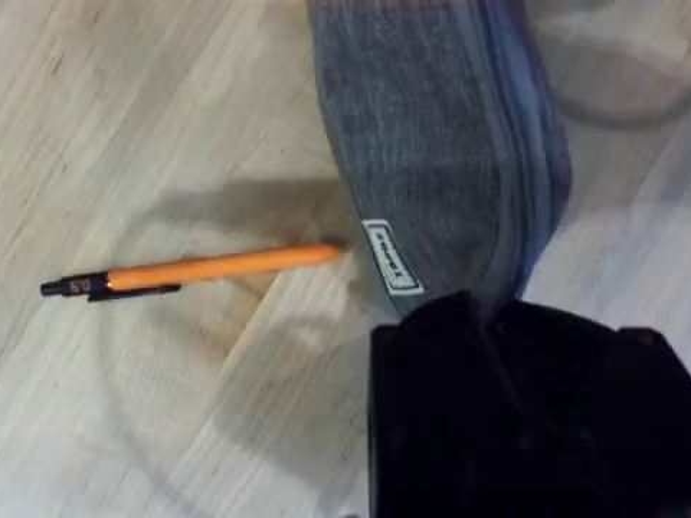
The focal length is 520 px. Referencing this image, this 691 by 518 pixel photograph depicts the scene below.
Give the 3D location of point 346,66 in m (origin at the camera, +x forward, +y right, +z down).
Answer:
(0.235, 0.000, -0.086)

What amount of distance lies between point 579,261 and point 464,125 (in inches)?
4.69

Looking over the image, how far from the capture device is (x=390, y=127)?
225 millimetres

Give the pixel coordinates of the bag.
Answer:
(434, 144)

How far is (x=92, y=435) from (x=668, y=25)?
14.38 inches

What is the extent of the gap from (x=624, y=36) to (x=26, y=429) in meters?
0.366

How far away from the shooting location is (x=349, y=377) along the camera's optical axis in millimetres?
269

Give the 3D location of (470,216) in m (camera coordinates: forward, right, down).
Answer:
(0.206, 0.049, -0.017)

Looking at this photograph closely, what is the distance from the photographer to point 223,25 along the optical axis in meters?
0.265

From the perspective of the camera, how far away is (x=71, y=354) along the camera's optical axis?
264 mm

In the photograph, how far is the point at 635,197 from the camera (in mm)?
275

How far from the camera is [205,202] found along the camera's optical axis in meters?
0.266

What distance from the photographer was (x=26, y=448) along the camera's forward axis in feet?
0.865

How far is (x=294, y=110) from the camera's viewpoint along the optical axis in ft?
0.876

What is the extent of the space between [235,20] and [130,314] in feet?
0.513
